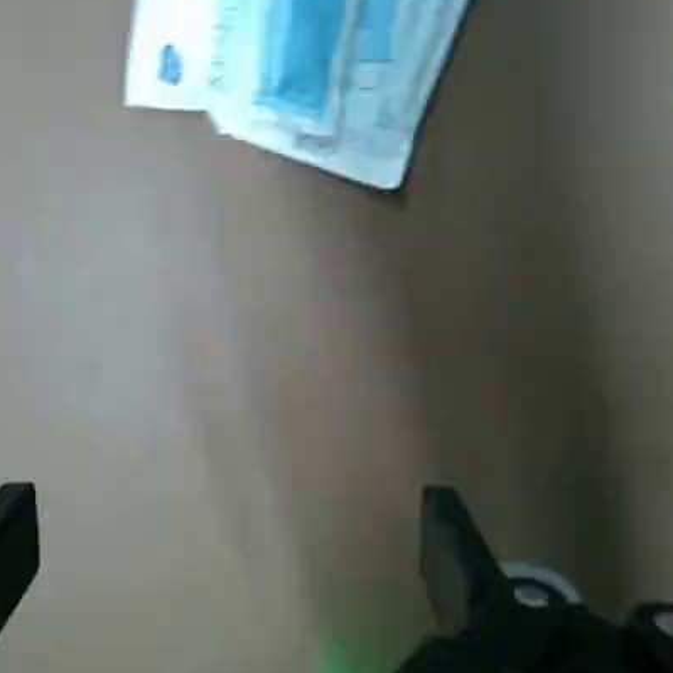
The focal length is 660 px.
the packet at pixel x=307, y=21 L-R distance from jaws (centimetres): 3.0 right
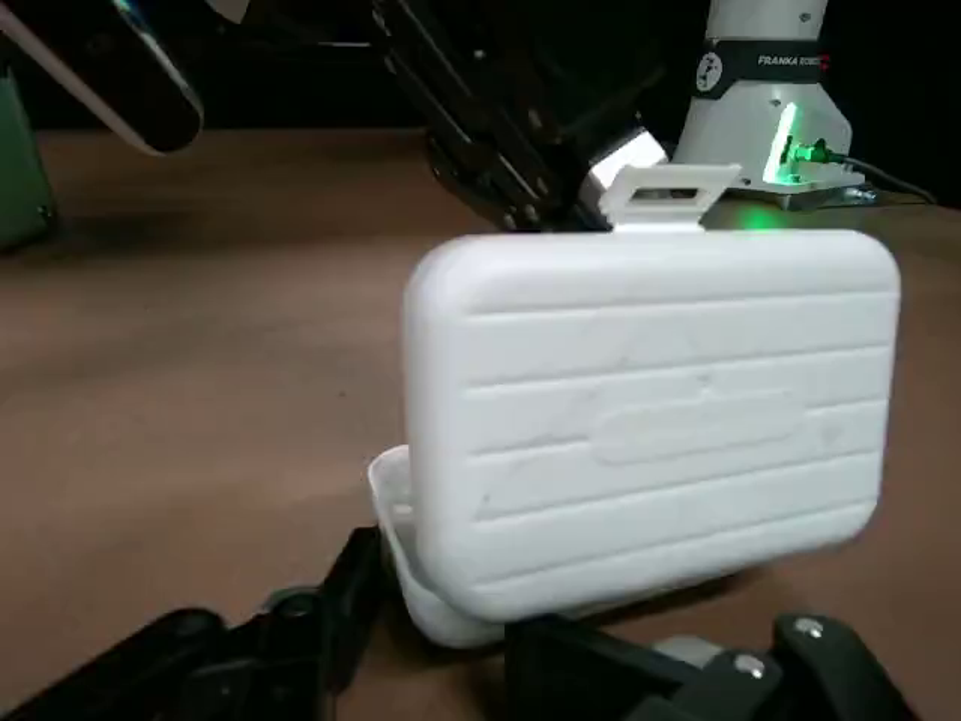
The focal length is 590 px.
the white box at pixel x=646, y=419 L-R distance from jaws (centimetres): 3.8 right
